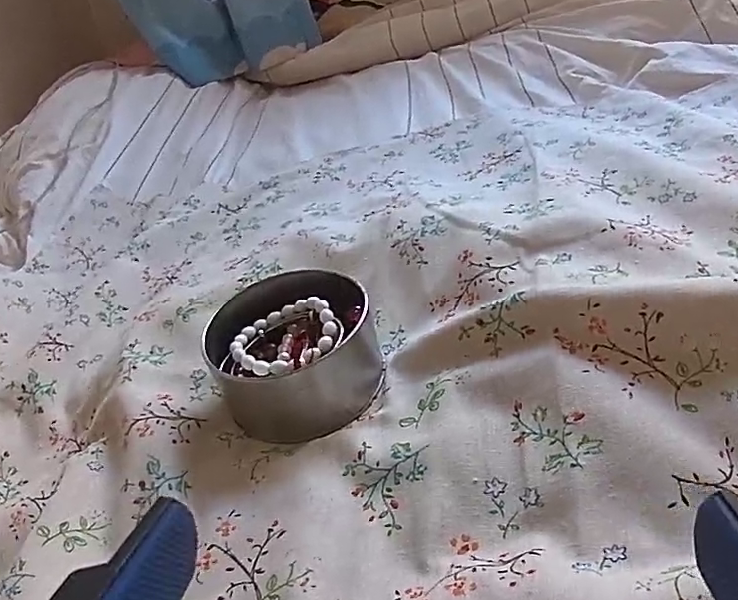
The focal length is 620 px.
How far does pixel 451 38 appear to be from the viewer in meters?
0.896

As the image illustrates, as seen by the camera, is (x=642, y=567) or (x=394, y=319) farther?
(x=394, y=319)

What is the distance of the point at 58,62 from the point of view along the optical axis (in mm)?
1124

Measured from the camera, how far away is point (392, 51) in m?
0.927

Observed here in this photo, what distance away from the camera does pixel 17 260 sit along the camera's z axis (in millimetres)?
691

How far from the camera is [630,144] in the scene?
447mm

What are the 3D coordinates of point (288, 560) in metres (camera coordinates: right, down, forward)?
(-0.037, 0.111, 0.246)

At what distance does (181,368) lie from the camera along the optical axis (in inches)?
15.45

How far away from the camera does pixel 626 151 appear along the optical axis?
0.438 metres

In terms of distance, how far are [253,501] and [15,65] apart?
1.128 metres

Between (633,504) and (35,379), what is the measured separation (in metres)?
0.431

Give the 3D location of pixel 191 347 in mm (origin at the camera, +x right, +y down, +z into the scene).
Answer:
(-122, 31, 407)

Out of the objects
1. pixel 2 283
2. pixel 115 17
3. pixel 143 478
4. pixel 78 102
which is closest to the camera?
pixel 143 478

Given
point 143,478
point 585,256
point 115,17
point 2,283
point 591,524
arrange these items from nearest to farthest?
point 591,524 → point 143,478 → point 585,256 → point 2,283 → point 115,17

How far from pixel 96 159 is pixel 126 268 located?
0.311 metres

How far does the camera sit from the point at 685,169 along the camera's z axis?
1.258ft

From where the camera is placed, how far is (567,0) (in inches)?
32.71

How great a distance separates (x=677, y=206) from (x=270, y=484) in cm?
29.5

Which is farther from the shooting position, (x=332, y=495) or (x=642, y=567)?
(x=332, y=495)

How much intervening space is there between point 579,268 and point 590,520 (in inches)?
6.05

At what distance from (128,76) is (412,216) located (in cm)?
74.3

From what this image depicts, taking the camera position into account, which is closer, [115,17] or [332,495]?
[332,495]

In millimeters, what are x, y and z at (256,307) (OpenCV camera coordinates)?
(-71, 5, 382)
